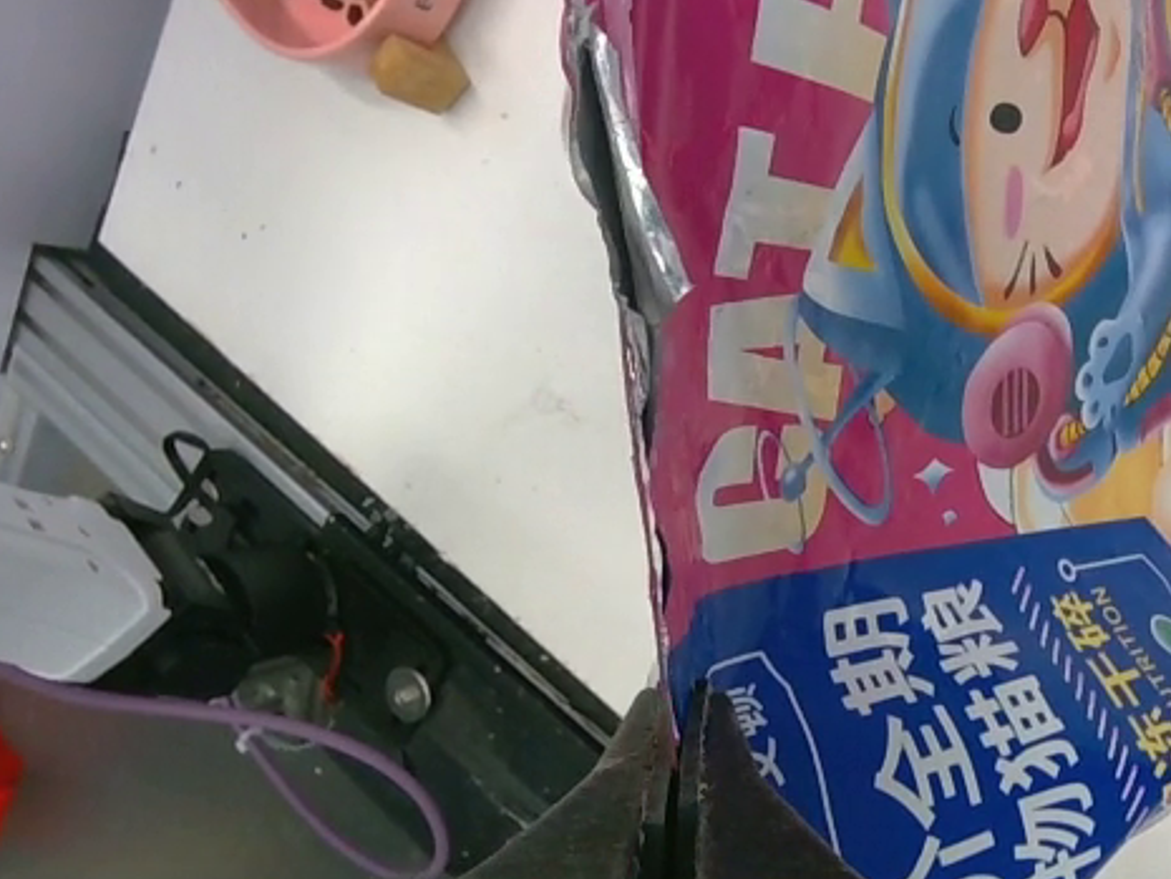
gripper aperture needed for the tan chunk at pixel (x=424, y=74)? 2.7 cm.
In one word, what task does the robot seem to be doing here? Grasping
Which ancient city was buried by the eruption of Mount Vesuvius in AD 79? Pompeii
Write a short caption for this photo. Gripper at a colorful cat food bag
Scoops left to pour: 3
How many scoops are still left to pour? 3 scoops
Along its longest axis, how long is the tan chunk at pixel (x=424, y=74)? 4.4 cm.
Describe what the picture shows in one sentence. A dark gripper is at the edge of a pink and blue bag with a cartoon character and Chinese text, over a white tabletop with a pink container and a tan chunk near the top.
